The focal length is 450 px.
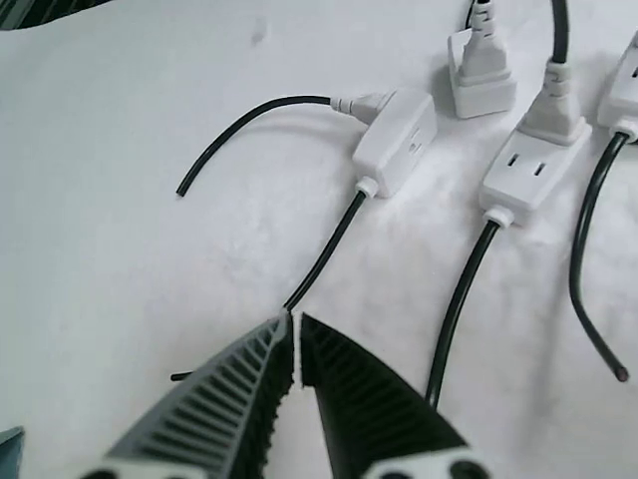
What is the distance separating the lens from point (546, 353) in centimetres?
16.4

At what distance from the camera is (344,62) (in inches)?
10.34

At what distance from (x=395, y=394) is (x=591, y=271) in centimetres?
12.0

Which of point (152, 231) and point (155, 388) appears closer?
point (155, 388)

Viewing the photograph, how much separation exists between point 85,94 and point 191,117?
98mm

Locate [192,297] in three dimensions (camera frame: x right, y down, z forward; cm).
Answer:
(-5.6, 3.0, 21.8)

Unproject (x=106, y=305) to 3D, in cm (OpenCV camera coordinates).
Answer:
(-10.3, 3.6, 23.1)

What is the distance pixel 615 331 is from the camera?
161mm

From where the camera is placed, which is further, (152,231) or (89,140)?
(89,140)

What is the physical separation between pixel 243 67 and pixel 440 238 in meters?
0.170

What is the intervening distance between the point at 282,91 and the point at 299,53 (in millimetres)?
30

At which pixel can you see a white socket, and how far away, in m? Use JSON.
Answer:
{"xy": [396, 140], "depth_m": 0.197}

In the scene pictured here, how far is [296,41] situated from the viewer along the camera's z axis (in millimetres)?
282

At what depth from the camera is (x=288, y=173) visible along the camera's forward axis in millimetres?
236

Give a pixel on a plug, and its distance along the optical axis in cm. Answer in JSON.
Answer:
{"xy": [364, 103], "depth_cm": 21.9}

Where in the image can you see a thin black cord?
[326, 251]

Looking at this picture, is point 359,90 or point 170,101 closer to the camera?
point 359,90

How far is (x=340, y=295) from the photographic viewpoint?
0.196 metres

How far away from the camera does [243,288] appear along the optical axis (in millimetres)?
212

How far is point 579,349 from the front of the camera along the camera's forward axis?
16.2cm
